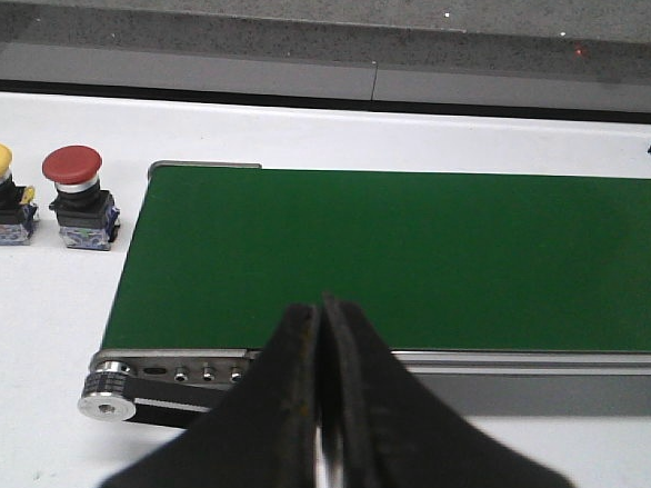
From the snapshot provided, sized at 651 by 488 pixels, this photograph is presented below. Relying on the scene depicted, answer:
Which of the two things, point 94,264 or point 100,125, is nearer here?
point 94,264

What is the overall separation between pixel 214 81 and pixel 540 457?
0.441 metres

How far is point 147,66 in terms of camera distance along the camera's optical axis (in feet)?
1.779

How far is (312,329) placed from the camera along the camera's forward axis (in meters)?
0.106

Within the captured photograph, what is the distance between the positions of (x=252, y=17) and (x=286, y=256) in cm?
27.3

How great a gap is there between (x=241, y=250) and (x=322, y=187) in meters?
0.081

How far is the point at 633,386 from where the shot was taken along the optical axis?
0.369 metres

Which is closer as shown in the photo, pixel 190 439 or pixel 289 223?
pixel 190 439

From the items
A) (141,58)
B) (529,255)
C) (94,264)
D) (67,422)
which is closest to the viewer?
(67,422)

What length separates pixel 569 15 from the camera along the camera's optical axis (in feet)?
1.781

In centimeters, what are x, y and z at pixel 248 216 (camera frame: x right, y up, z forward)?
(-5.2, 1.9, 36.2)

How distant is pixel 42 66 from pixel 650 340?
571 mm

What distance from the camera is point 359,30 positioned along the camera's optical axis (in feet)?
1.660

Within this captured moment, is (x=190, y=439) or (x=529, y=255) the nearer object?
(x=190, y=439)

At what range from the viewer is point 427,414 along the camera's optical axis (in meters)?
0.075

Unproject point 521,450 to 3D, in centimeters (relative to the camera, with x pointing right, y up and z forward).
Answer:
(11.7, -12.2, 33.6)

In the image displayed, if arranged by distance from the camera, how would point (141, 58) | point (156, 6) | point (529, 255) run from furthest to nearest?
point (141, 58) → point (156, 6) → point (529, 255)

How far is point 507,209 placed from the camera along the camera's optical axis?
38.3cm

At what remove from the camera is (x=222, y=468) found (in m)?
0.062

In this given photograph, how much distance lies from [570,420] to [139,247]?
28.9cm

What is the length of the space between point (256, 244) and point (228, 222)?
1.04 inches

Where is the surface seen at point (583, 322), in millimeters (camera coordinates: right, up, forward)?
(149, -45, 322)

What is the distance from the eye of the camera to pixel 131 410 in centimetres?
28.0
